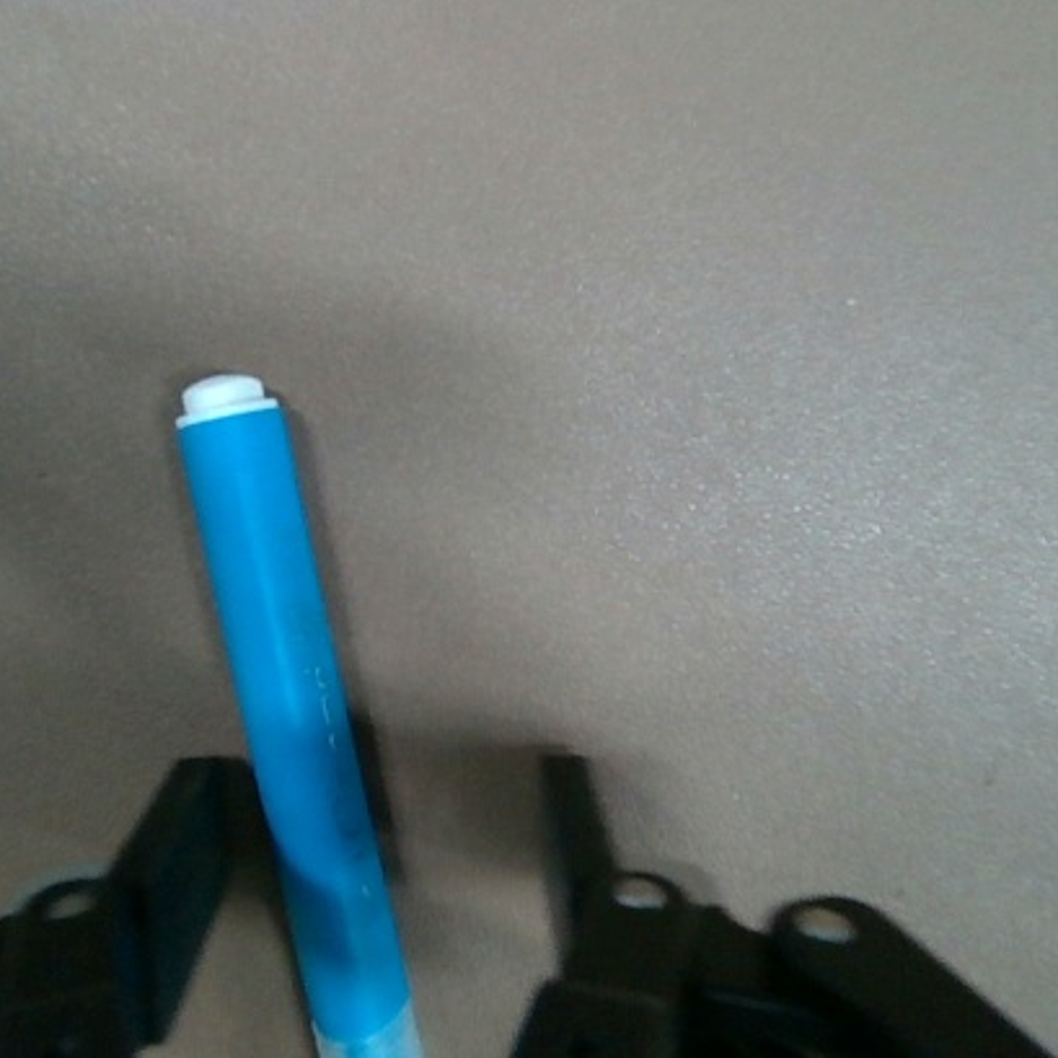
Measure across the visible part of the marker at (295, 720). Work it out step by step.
Real size ≈ 1.5 cm
Edge pixels: (245, 731), (349, 709)
Size in pixels = √((349 − 245)² + (731 − 709)²) = 106 px
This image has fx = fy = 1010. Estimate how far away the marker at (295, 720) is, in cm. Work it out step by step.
Depth = focal length × real size ÷ size in pixels = 1010 × 1.5 ÷ 106 = 14.3 cm
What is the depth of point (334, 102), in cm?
15.0
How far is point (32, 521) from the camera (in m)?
0.152
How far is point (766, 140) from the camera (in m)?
0.150
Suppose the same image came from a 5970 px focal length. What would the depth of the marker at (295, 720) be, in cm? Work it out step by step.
Depth = focal length × real size ÷ size in pixels = 5970 × 1.5 ÷ 106 = 84.5 cm
